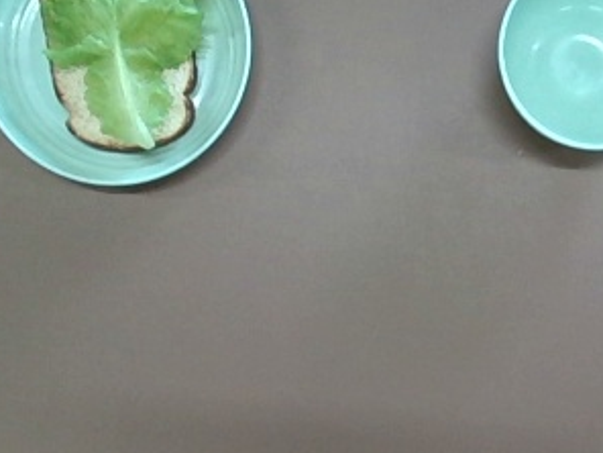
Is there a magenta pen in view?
No.

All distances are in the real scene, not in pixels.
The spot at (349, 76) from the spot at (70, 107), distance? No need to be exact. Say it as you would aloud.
Two hundred three millimetres.

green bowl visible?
Yes.

